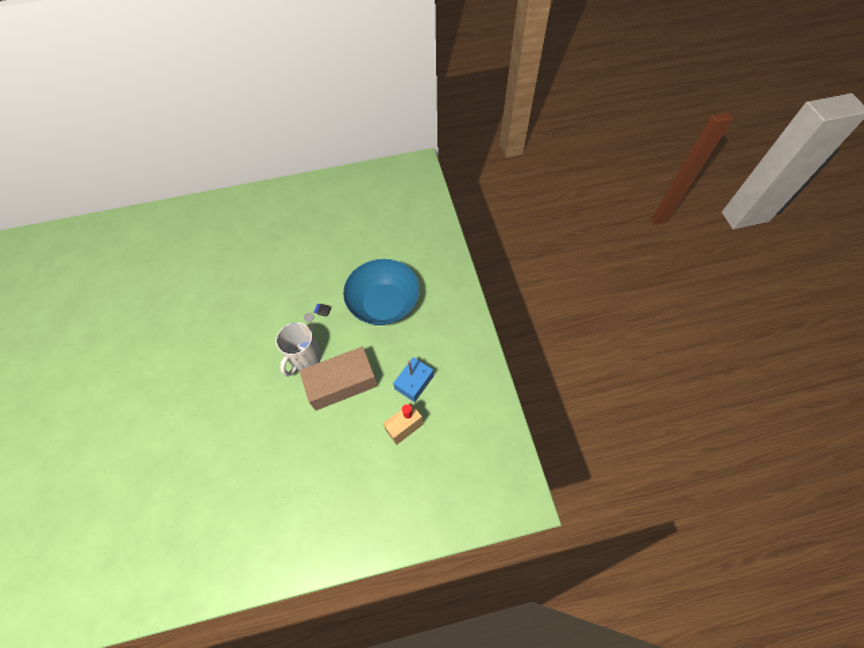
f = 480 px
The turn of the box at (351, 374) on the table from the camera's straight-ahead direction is 70 deg.
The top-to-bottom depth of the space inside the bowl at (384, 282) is 5.1 cm.
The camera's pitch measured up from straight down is 28 deg.
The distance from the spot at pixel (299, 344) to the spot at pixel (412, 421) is 33.0 cm.
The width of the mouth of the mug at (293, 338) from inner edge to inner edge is 7.0 cm.
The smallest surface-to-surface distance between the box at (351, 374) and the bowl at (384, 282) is 5.8 cm.
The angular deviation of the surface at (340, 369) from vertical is 90 deg.
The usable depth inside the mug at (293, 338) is 8.9 cm.
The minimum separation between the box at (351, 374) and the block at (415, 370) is 3.7 cm.
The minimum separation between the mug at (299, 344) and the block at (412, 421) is 21.5 cm.
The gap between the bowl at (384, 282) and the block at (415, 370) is 9.0 cm.
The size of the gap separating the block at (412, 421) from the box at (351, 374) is 9.0 cm.
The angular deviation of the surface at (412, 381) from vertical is 88 deg.
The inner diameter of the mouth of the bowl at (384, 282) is 17.1 cm.
